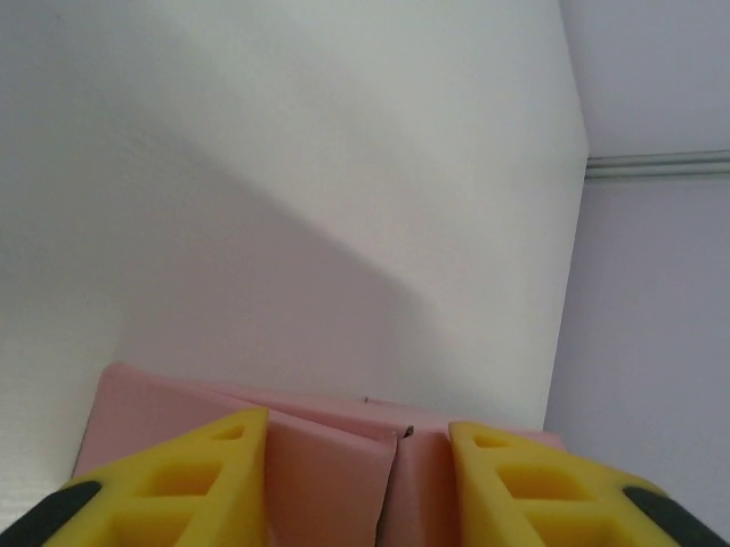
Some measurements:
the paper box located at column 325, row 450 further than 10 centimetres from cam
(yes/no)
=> no
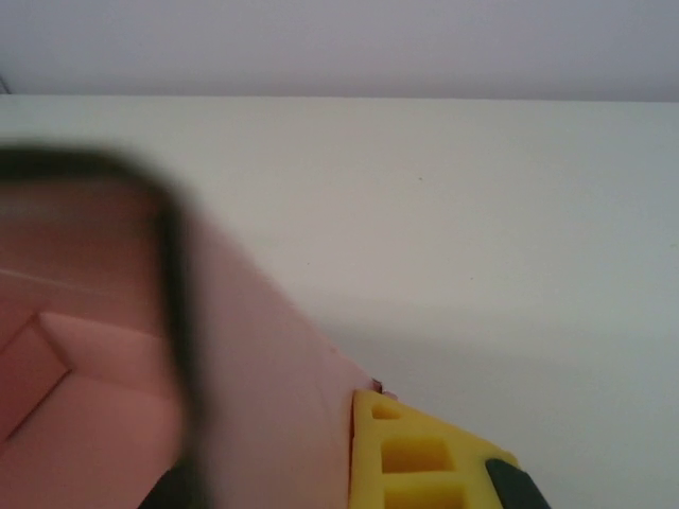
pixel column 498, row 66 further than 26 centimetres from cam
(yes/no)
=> yes
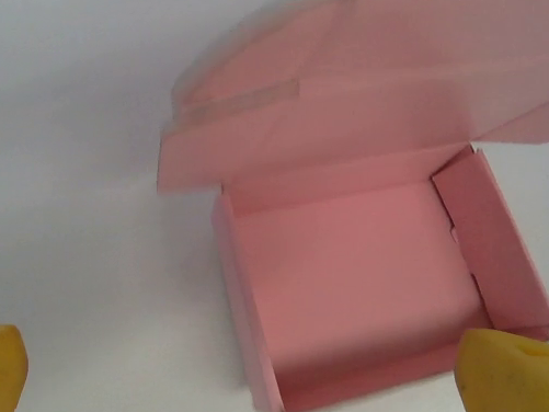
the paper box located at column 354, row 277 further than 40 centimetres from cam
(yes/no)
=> no
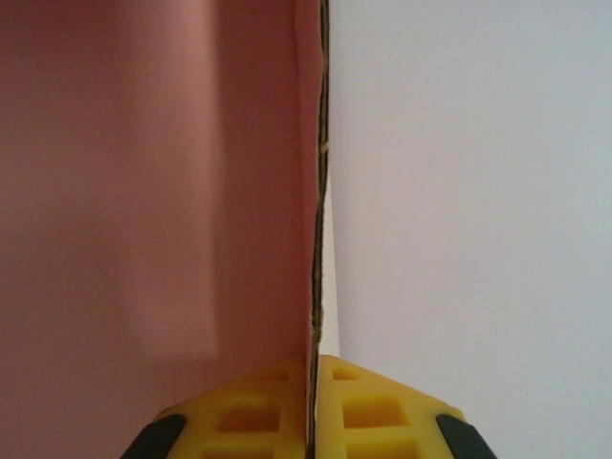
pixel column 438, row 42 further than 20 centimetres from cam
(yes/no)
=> yes
